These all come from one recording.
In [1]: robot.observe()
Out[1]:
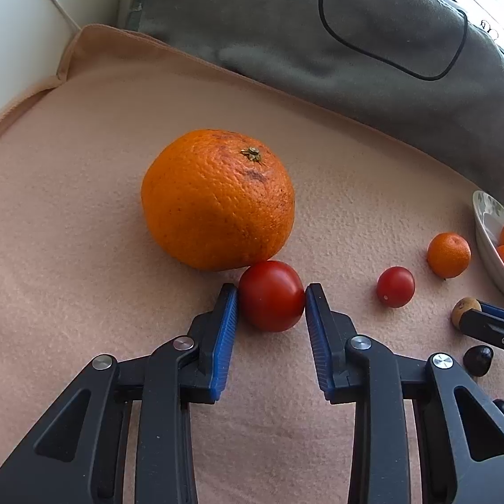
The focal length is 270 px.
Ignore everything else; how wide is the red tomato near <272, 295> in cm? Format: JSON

{"answer_cm": 2.8}

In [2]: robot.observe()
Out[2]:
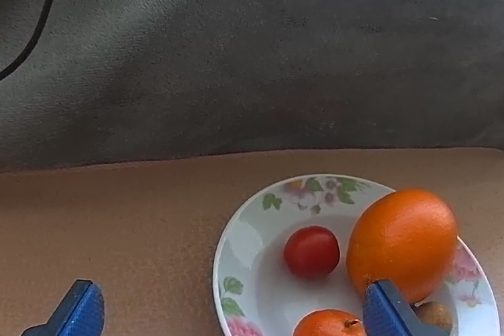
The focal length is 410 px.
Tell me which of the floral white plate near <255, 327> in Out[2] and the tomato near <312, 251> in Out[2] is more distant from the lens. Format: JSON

{"answer": "tomato"}

